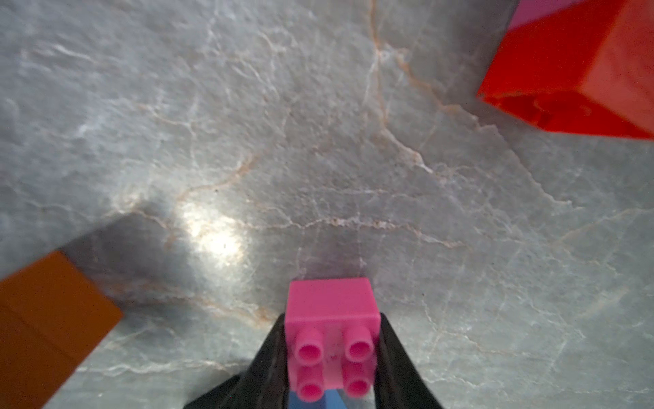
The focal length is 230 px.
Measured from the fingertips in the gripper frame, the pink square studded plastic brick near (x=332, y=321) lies 0.0 inches right, 0.8 inches up and 0.4 inches back.
